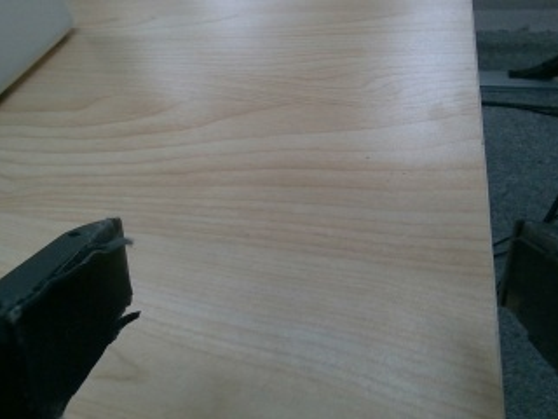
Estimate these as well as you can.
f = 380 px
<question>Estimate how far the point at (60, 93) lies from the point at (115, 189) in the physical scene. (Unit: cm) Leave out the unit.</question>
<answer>10.4</answer>
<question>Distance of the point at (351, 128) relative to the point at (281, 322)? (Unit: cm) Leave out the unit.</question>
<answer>9.4</answer>
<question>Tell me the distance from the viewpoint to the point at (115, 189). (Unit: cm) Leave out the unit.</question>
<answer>16.7</answer>
